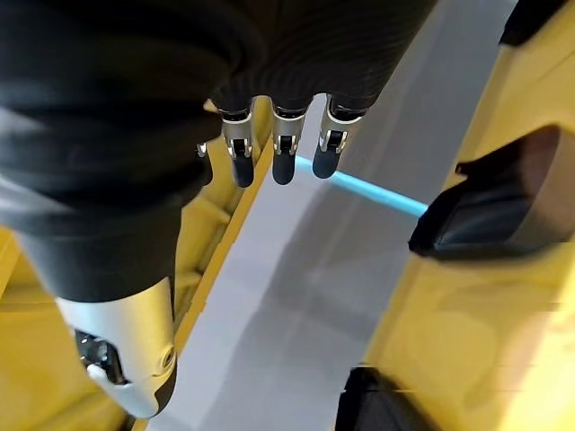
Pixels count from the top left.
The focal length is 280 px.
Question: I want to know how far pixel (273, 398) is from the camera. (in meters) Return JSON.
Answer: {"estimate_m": 0.691}

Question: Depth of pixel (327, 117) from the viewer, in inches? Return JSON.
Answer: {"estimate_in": 5.4}

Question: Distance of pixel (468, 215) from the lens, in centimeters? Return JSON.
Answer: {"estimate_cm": 31.6}

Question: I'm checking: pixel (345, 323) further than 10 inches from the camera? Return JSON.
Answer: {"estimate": true}

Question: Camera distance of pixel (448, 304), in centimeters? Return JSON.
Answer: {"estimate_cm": 30.5}

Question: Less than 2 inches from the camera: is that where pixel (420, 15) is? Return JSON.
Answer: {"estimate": false}

